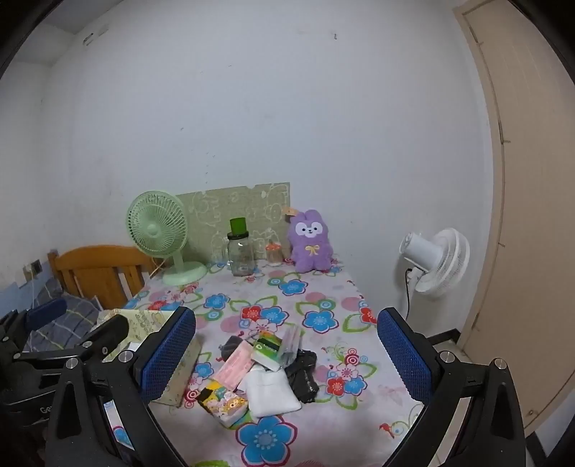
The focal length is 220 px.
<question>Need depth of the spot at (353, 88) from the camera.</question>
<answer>Roughly 645 mm.</answer>
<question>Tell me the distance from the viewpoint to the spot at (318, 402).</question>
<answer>Roughly 274 mm.</answer>
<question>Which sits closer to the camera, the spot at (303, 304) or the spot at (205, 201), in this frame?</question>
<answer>The spot at (303, 304).</answer>
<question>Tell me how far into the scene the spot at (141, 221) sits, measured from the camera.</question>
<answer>Roughly 560 mm.</answer>
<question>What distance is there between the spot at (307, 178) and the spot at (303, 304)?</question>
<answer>Roughly 451 mm.</answer>
